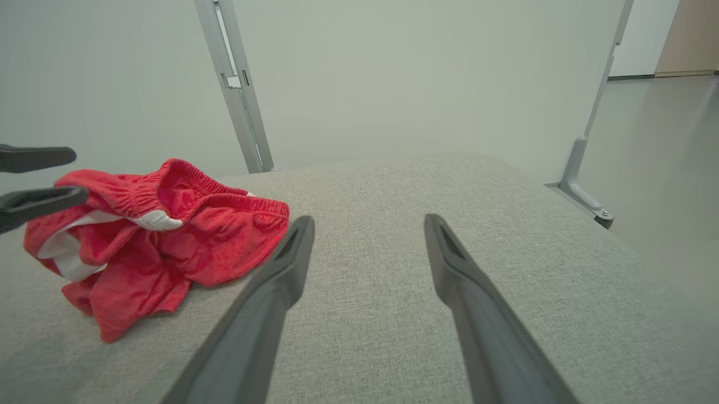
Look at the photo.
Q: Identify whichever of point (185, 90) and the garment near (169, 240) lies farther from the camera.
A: point (185, 90)
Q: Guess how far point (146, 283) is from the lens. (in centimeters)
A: 22.2 cm
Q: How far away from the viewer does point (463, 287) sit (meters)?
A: 0.076 m
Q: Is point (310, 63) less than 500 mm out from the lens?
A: no
